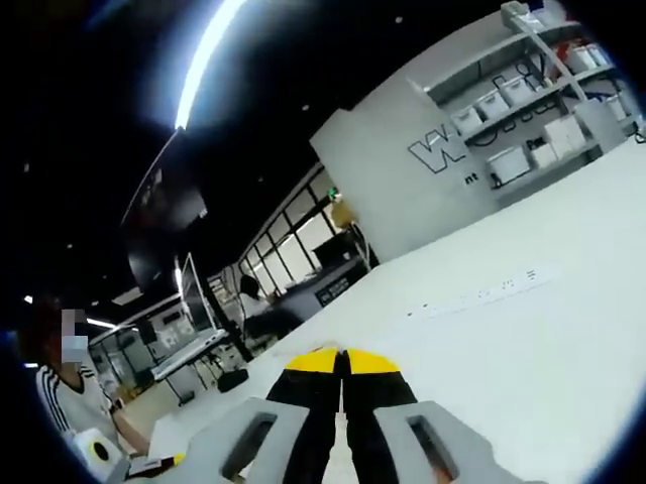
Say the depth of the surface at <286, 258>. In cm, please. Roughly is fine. about 492 cm
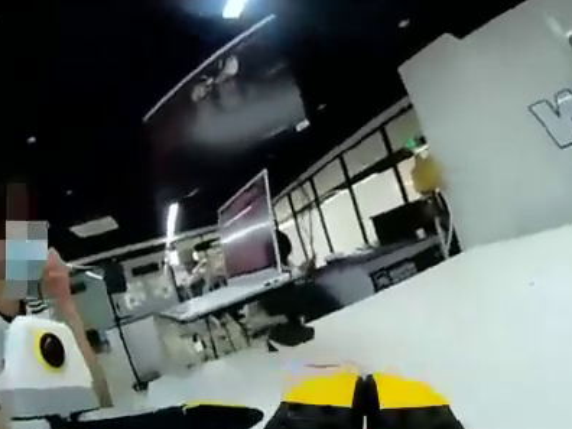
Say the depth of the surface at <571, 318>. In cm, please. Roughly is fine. about 22 cm
